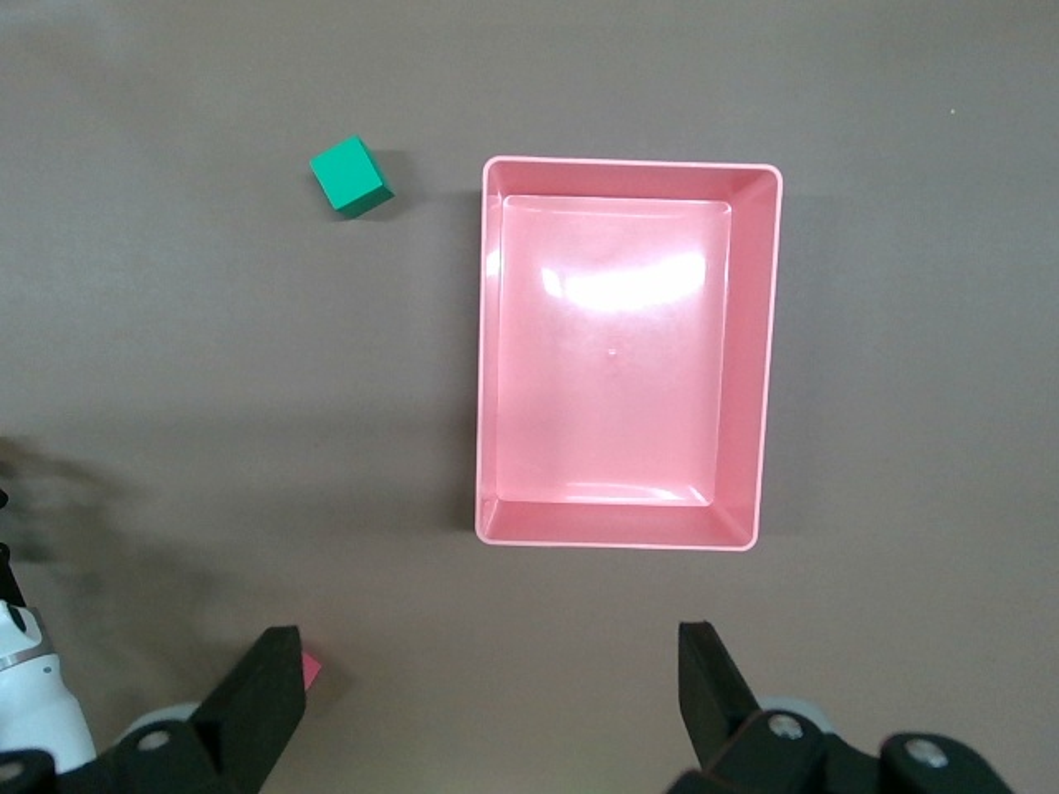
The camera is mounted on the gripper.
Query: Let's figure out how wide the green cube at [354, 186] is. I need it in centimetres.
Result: 5.3
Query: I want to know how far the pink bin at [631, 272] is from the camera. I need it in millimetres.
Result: 613
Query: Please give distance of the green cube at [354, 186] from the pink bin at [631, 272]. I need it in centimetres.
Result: 26.4
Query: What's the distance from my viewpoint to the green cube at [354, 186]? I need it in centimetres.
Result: 55.9
